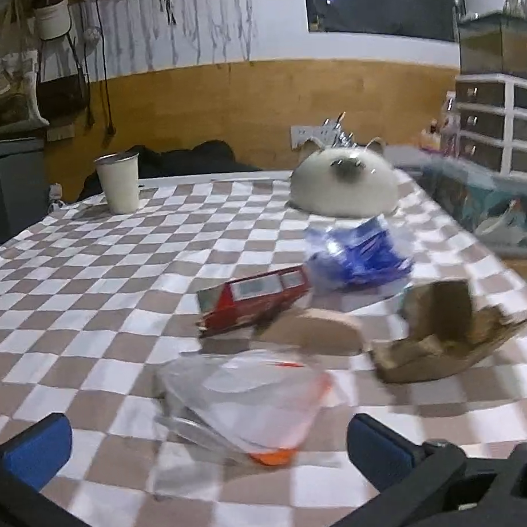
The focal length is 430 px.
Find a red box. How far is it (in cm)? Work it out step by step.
Location: (244, 301)
Endpoints: (201, 313), (309, 284)
Span in pixels = √((309 - 201)² + (313 - 284)²) = 112 px
Actual span ≈ 8.5 cm
Distance = focal length × actual span / span in pixels = 430 × 8.5 / 112 = 32.6 cm
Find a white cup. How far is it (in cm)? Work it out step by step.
Location: (117, 170)
Endpoints: (102, 187), (138, 180)
Span in pixels = √((138 - 102)² + (187 - 180)²) = 37 px
Actual span ≈ 6.6 cm
Distance = focal length × actual span / span in pixels = 430 × 6.6 / 37 = 76.7 cm
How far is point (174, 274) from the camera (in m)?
0.466
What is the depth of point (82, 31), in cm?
137.2
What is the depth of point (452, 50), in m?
1.220
